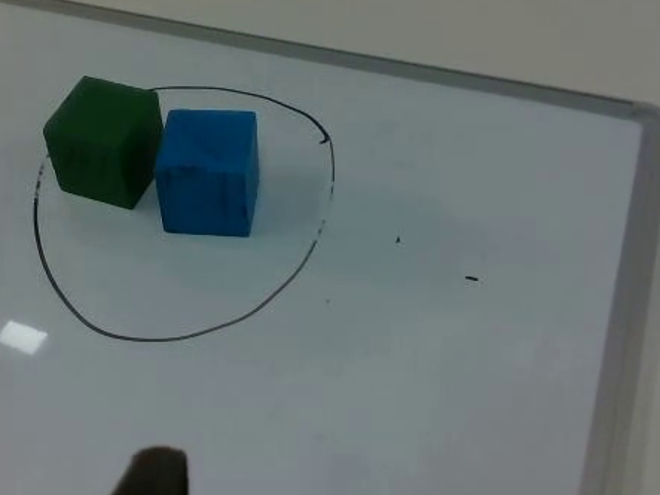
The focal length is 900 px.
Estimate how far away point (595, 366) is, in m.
0.43
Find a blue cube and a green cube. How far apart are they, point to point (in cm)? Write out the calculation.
Blue cube: at (205, 165), depth ≈ 46.2 cm
Green cube: at (103, 133), depth ≈ 48.8 cm
Difference in the image plane ≈ 5.9 cm
Depth difference = 48.8 - 46.2 = 2.6 cm
Total distance = √(difference in the image plane² + depth difference²) = √(5.9² + 2.6²) = 6.4 cm
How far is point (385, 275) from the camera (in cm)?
47.2
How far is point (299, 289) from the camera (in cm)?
47.0
